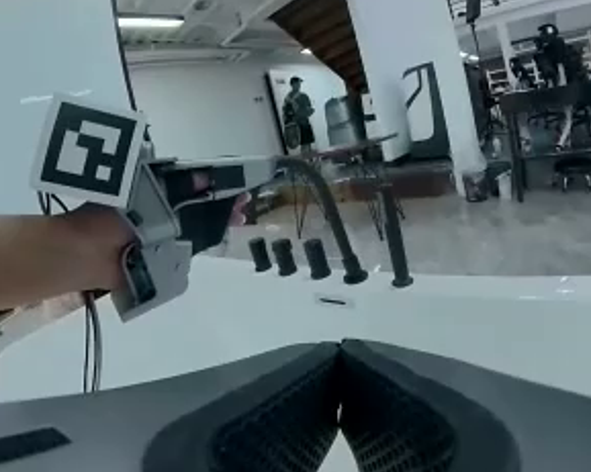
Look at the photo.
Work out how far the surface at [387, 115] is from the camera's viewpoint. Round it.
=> 3.2m.
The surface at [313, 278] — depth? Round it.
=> 0.7m.
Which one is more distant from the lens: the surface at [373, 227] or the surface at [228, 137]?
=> The surface at [228, 137].
